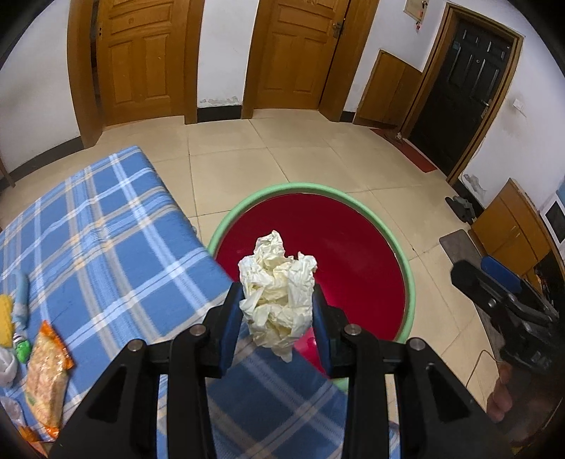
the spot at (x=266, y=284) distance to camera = 10.4 centimeters
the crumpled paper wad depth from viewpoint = 10.5 centimeters
